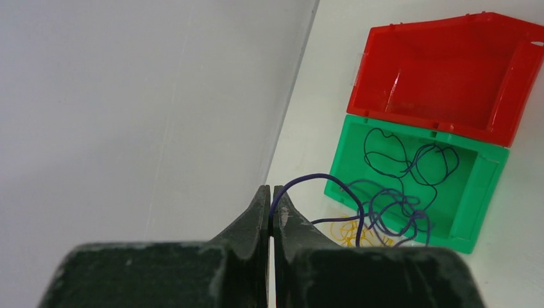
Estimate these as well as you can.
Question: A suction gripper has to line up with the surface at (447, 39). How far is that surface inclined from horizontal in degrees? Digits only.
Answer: 83

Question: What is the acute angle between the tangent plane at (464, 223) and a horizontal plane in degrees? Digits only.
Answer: 50

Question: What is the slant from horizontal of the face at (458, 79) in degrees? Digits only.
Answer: 1

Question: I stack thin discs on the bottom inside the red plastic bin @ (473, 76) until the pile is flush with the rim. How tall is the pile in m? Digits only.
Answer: 0.078

